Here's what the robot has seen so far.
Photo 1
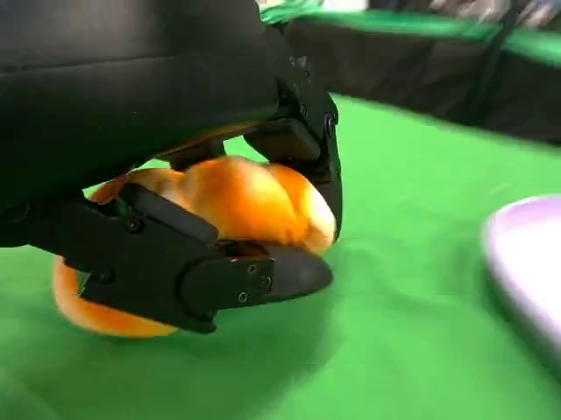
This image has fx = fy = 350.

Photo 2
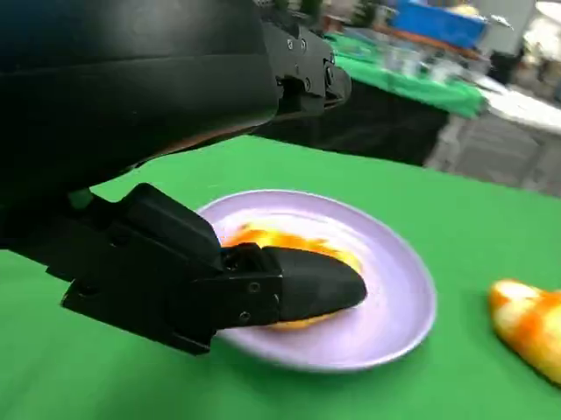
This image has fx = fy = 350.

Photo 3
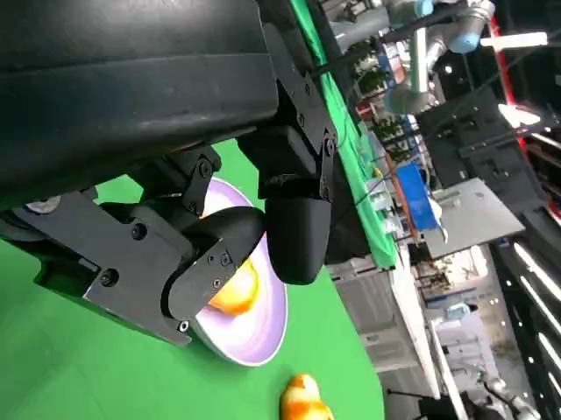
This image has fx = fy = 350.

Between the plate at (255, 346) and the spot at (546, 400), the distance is 482cm.
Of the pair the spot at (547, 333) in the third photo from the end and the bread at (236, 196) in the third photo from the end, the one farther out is the spot at (547, 333) in the third photo from the end.
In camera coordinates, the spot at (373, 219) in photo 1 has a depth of 22cm.
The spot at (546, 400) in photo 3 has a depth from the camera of 372cm.
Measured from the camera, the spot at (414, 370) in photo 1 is 13cm away.
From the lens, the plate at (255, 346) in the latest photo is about 36cm away.
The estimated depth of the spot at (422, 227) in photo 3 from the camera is 119cm.
